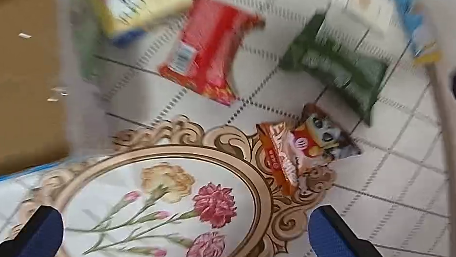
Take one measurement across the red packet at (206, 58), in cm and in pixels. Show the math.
Actual size ≈ 10.0 cm
Endpoints: (194, 91), (227, 4)
Size in pixels = √((227 - 194)² + (91 - 4)²) = 93 px
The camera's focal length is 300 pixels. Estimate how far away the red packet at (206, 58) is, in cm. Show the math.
Distance = focal length · actual size / size in pixels = 300 · 10.0 / 93 = 32.3 cm
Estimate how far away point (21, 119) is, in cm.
32.3
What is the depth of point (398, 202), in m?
0.30
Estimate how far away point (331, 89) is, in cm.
31.2
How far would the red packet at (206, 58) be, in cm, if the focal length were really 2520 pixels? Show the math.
Distance = focal length · actual size / size in pixels = 2520 · 10.0 / 93 = 271.0 cm
